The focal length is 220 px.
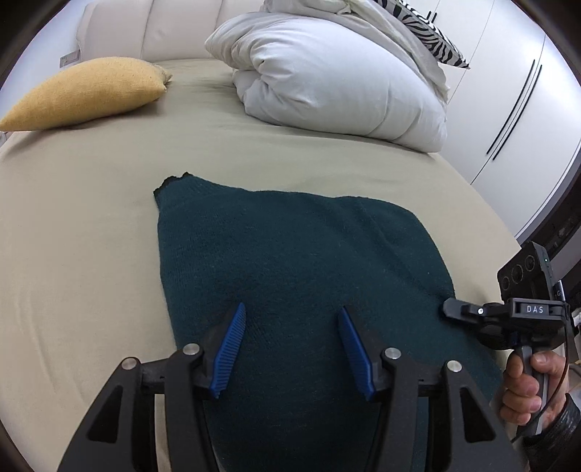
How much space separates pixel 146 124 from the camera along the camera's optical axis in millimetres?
261

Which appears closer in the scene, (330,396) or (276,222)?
(330,396)

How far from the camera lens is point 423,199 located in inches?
13.47

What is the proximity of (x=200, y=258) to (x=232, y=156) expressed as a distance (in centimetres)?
16.0

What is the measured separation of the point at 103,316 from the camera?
9.8cm

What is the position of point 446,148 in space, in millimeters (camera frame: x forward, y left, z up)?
(1169, -1117, 722)

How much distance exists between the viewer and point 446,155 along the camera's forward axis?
1191 millimetres

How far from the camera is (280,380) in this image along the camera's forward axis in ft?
0.350

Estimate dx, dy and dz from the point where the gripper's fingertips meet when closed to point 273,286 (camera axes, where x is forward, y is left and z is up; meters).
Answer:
(0.006, 0.010, 0.012)

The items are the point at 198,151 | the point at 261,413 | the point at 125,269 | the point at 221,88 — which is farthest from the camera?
the point at 221,88

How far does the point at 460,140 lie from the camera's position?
1.065m

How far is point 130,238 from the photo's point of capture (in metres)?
0.138

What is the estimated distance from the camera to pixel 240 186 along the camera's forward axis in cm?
21.2

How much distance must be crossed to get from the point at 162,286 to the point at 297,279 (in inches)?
3.54

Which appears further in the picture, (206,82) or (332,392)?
(206,82)

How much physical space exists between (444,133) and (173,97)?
0.748 meters

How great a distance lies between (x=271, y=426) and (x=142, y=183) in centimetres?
22.8

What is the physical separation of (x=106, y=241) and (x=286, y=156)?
0.769 feet

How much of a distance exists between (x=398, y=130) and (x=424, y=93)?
0.423 ft

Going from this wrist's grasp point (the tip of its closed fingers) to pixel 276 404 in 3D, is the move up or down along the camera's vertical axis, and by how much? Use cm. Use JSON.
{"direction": "down", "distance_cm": 4.9}

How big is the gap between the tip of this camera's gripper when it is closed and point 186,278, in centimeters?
6.8

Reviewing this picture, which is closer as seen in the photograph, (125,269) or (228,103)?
(125,269)

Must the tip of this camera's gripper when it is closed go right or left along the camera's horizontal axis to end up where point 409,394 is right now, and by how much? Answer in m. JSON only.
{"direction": "right", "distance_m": 0.039}

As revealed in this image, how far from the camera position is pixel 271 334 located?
12.1 centimetres

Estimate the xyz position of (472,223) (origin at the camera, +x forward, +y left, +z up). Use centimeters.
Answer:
(39.3, -43.3, 6.4)

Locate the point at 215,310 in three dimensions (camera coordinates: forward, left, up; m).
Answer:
(0.121, 0.044, -0.036)

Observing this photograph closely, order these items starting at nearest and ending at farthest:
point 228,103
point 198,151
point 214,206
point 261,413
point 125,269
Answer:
point 261,413, point 125,269, point 214,206, point 198,151, point 228,103
